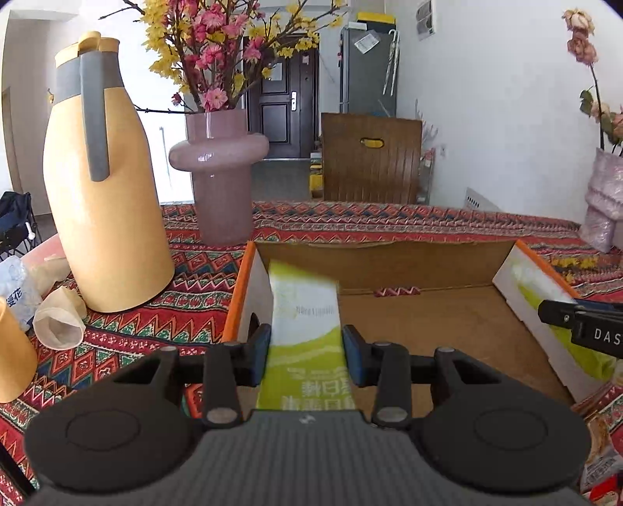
[request] Judging by depth only, is the yellow thermos jug located at (101, 195) nearer to the viewer than the open cardboard box located at (389, 261)? (yes/no)
[reply] Yes
[request] Judging by depth only, is the point at (467, 264) nearer to the viewer than the point at (287, 102)? (yes/no)
[reply] Yes
[request] Judging by depth only, is the point at (533, 110) nearer to the viewer than the point at (326, 64)? (yes/no)
[reply] Yes
[request] Judging by depth only, is the point at (287, 134) nearer to the viewer than the point at (364, 78)? (yes/no)
[reply] No
